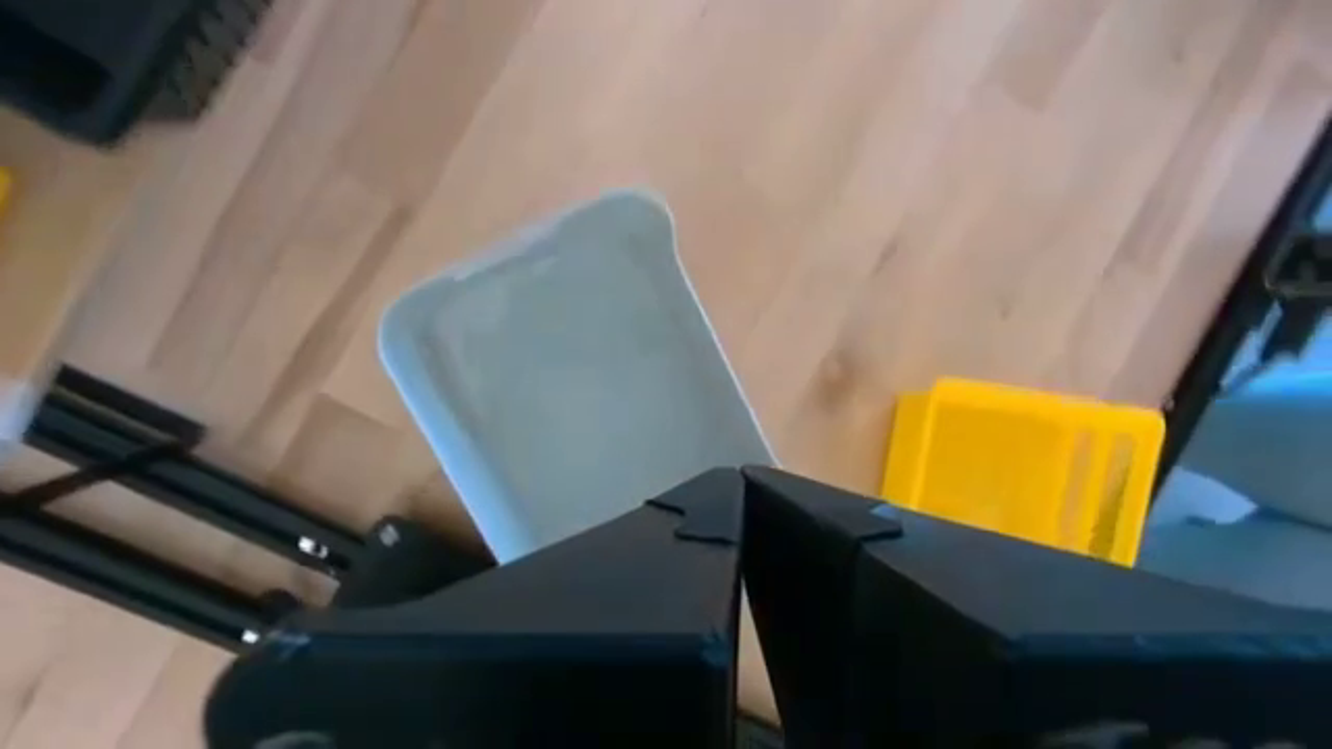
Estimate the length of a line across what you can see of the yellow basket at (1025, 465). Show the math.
Real size ≈ 15.7 cm
Edges: (893, 433), (1149, 490)
Size in pixels = √((1149 - 893)² + (490 - 433)²) = 262 px
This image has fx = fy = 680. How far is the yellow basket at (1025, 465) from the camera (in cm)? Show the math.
Distance = focal length × real size / size in pixels = 680 × 15.7 / 262 = 40.7 cm
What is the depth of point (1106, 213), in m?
0.455
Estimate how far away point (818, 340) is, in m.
0.415
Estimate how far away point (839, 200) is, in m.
0.409
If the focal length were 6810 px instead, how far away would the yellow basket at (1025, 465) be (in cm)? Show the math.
Distance = focal length × real size / size in pixels = 6810 × 15.7 / 262 = 408.1 cm
